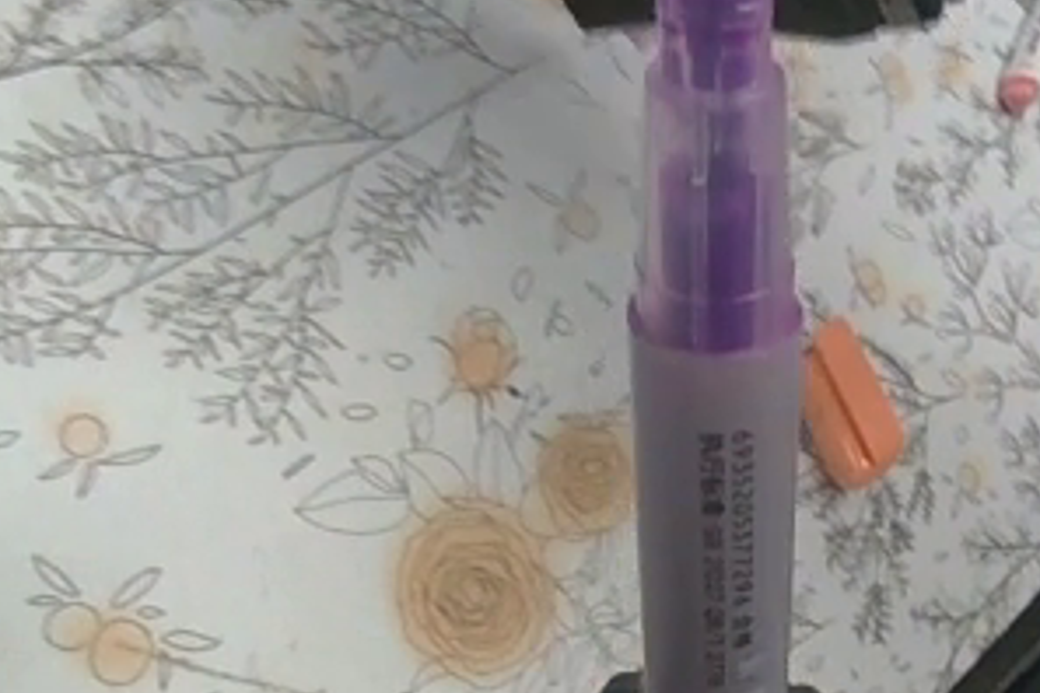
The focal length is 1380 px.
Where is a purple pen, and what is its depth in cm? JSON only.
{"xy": [712, 302], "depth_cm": 8.1}
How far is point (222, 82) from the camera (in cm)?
28.7
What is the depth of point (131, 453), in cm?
26.7
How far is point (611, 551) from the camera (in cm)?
33.5
